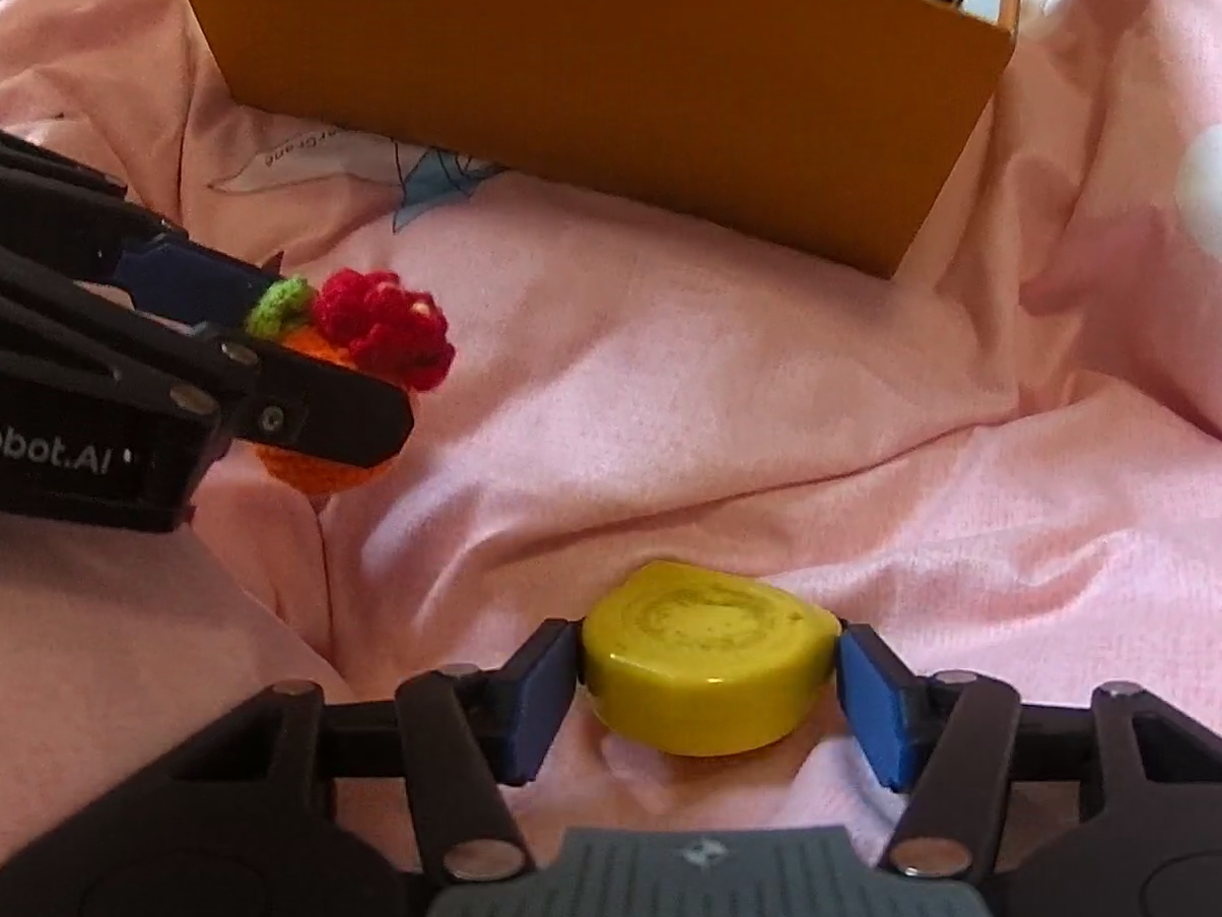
Given a 2 cm finger opening, is the yellow tape measure too wide?

yep

To get the yellow tape measure over to the box at <799, 102>, would it have to move closer to the camera or farther from the camera?

farther

Ignoring horizontal offset, is the yellow tape measure down or up from the box at <799, 102> in the frame?

down

answer left or right: which way must the box at <799, 102> move to be horizontally centred in the image?

left

